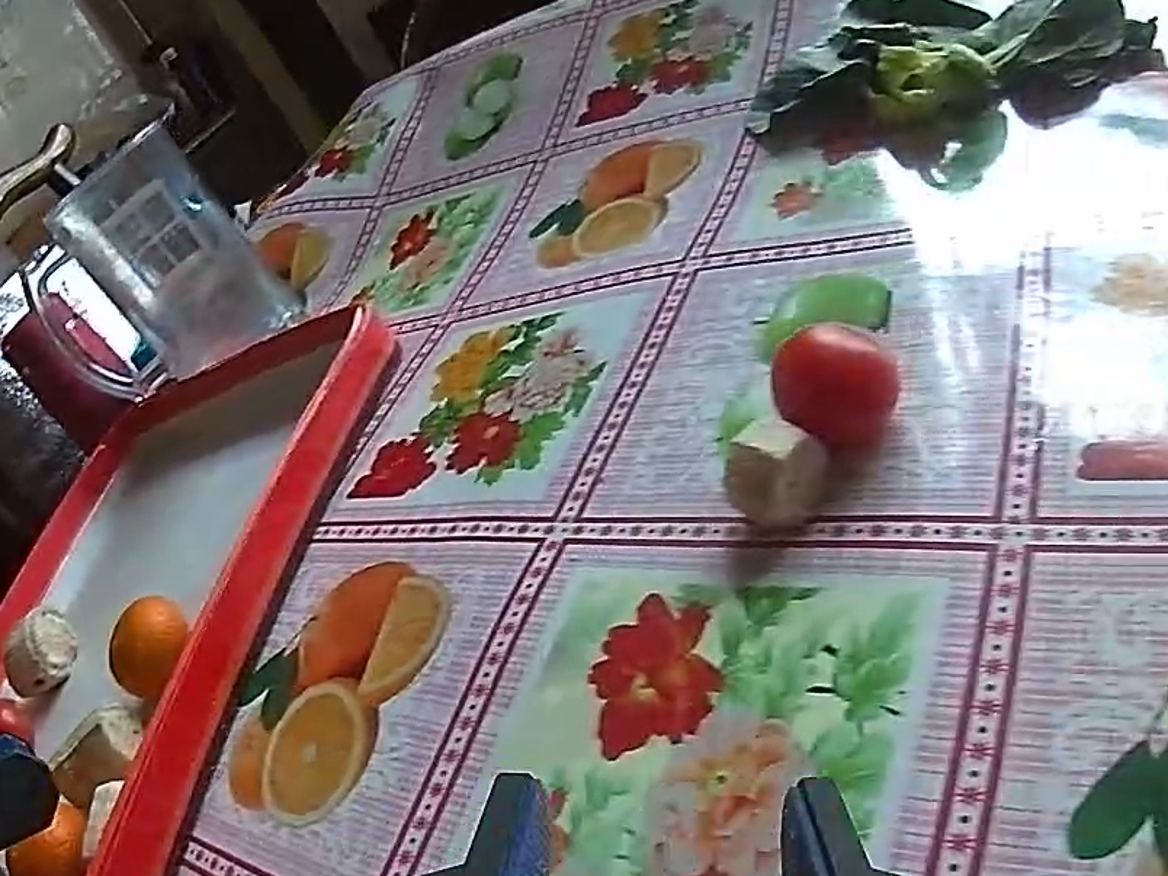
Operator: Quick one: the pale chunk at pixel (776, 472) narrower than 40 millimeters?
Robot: Yes
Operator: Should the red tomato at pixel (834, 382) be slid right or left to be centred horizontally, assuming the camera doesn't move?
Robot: Left
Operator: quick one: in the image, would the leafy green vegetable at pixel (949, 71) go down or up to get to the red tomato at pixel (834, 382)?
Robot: Down
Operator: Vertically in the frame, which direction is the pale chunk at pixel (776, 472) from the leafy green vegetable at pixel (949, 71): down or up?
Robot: Down
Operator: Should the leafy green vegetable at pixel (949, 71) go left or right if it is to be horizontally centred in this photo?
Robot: Left
